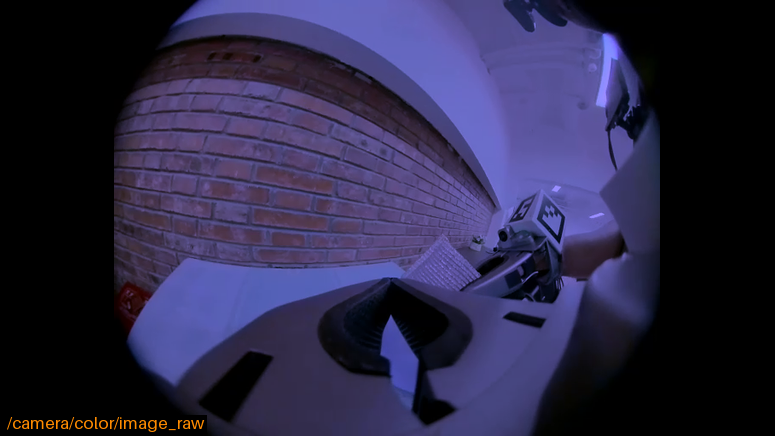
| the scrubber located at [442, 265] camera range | 14.9 cm |
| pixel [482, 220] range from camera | 152.3 cm |
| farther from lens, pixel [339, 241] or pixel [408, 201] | pixel [408, 201] |
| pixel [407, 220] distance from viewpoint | 61.0 cm |
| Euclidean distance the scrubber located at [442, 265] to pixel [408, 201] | 45.5 cm |
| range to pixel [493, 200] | 152.8 cm |
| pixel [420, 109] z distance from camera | 41.8 cm |
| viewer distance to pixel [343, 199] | 40.6 cm |
